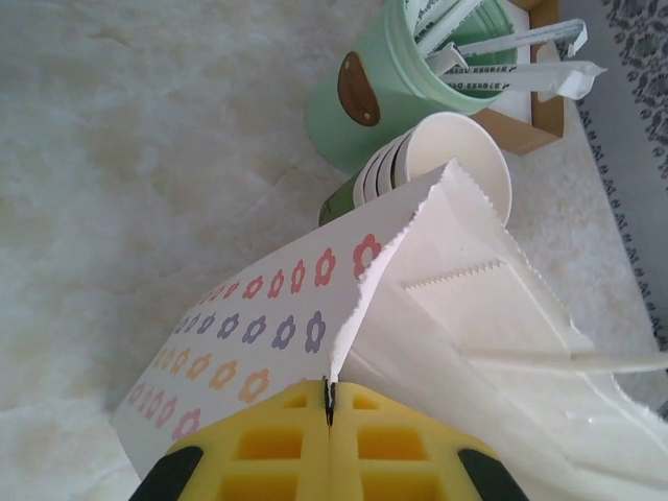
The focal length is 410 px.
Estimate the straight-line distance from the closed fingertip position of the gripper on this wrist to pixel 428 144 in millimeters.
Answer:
205

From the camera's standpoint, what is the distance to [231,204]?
35.0cm

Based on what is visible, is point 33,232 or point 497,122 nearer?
point 33,232

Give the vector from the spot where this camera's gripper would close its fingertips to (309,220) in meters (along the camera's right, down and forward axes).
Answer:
(-0.017, -0.065, 0.287)

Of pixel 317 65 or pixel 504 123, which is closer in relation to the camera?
pixel 317 65

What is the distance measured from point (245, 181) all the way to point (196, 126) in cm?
6.0

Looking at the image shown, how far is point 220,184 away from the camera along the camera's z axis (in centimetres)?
34.8

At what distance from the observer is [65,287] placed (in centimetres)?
28.8

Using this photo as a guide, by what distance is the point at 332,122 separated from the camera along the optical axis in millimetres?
356

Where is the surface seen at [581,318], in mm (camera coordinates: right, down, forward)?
(334, 85, 533)

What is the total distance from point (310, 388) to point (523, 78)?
0.27m

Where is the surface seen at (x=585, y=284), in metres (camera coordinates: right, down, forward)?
(0.346, 0.041, 0.546)

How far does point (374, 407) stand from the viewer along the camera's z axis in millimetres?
79

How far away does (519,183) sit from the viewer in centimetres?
51.8

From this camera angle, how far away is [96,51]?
0.32 meters

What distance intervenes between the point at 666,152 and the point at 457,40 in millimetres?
470

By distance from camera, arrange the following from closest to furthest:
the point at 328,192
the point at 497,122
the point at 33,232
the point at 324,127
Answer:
the point at 33,232, the point at 324,127, the point at 328,192, the point at 497,122

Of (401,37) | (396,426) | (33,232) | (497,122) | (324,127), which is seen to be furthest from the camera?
(497,122)

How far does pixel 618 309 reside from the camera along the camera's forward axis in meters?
0.57

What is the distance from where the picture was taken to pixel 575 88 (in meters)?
0.25

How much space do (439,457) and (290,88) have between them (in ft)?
1.26

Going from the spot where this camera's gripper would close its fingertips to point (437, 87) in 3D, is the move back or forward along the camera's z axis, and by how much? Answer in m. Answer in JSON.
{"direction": "forward", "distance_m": 0.172}

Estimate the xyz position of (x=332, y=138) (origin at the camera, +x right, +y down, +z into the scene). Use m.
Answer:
(0.005, -0.104, 0.368)

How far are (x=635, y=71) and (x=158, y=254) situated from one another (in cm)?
69.8

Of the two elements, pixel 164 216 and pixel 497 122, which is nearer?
pixel 164 216

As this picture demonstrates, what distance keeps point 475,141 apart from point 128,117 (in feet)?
0.86

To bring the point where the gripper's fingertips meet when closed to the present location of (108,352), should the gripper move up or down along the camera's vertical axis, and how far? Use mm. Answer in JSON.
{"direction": "down", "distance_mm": 37}
